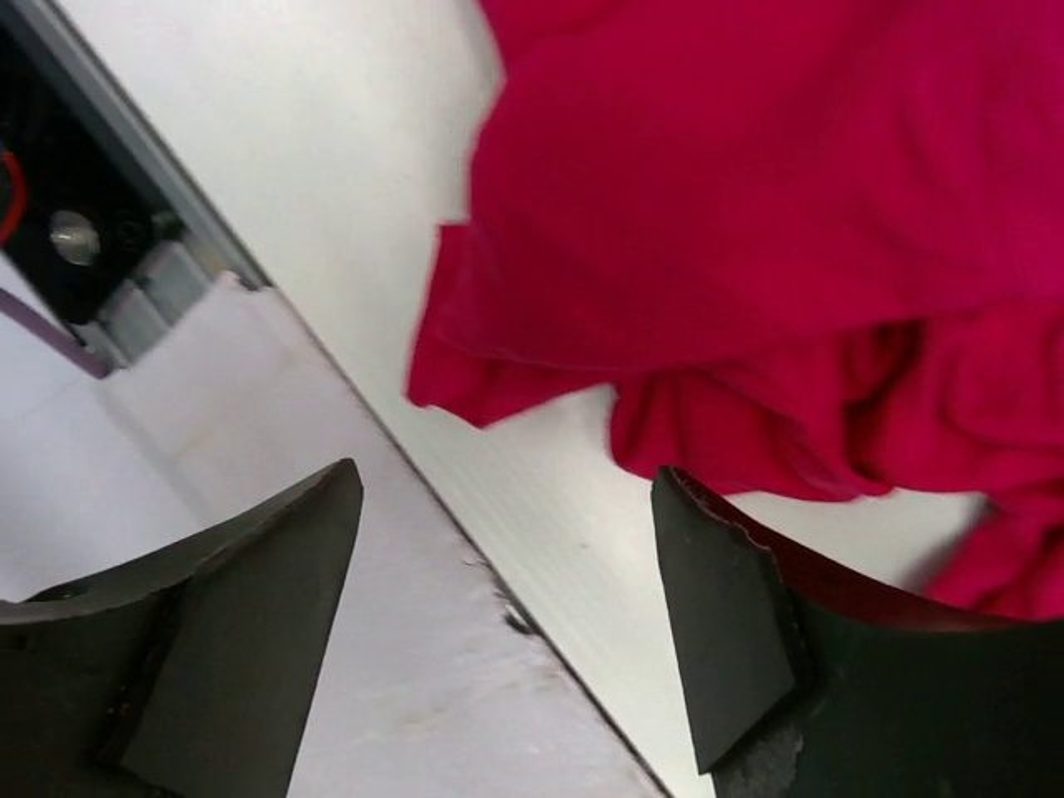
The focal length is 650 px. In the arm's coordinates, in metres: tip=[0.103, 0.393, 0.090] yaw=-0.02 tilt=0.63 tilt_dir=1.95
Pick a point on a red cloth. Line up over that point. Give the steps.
Red cloth: pixel (773, 216)
Going straight down, the gripper lands at: (574, 393)
Gap right in the image ≈ 0.054 m
Gap up in the image ≈ 0.058 m
Image right, in the arm's axes = (cos(yaw), sin(yaw)) = (cos(-0.02), sin(-0.02)) = (1.000, -0.020)
Image up, in the arm's axes = (-sin(yaw), cos(yaw)) = (0.020, 1.000)
Move = gap right × image right + gap up × image up = 0.054 × (1.000, -0.020) + 0.058 × (0.020, 1.000) = (0.055, 0.057) m
Target = tip + move = (0.103, 0.393) + (0.055, 0.057) = (0.158, 0.450) m
Length of the move = √(0.055² + 0.057²) = 0.079 m
Lined up before moving (within 0.02 m)? 0.079 ≥ 0.02, so no
